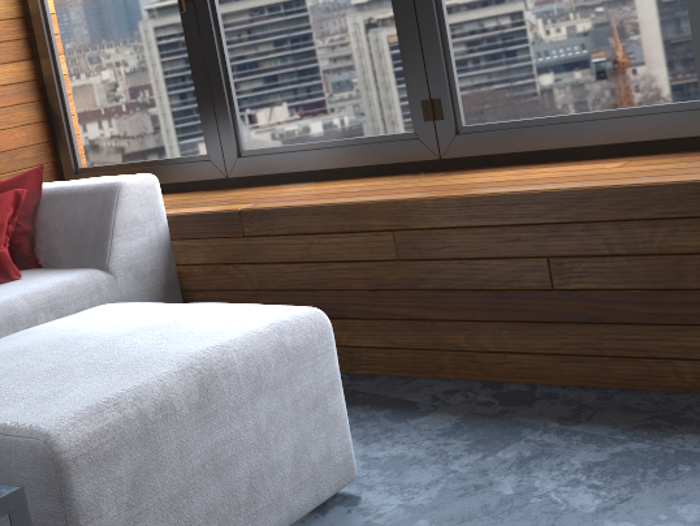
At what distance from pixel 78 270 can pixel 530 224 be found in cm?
147

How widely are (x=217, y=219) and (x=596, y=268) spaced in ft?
4.34

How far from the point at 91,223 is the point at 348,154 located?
89 centimetres

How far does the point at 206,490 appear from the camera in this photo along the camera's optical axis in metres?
2.26

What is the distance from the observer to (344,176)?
3.97 m

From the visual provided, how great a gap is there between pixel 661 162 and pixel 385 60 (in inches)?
41.1

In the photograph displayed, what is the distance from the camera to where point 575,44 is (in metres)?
3.34

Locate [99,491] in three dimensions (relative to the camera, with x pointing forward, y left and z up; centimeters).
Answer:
(206, 44, -40)

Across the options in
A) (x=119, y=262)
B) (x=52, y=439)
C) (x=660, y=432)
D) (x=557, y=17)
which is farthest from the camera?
(x=119, y=262)

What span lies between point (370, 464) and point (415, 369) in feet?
2.10

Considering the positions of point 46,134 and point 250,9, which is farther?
point 46,134

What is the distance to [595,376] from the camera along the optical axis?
305 centimetres

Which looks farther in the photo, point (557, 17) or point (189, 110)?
point (189, 110)

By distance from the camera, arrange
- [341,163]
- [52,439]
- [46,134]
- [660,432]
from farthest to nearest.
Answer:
[46,134], [341,163], [660,432], [52,439]

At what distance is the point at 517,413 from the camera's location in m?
2.98

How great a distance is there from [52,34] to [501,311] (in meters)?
2.51

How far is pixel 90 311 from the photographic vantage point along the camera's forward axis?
9.60 ft

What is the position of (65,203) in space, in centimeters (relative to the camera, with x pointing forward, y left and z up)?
(383, 95, 20)

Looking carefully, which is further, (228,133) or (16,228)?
(228,133)

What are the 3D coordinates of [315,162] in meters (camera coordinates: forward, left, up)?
(4.03, 0.12, 0.35)

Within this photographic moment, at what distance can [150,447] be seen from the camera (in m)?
2.15

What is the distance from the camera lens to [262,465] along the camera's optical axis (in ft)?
7.83

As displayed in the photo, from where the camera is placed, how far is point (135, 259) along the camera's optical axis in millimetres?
3729
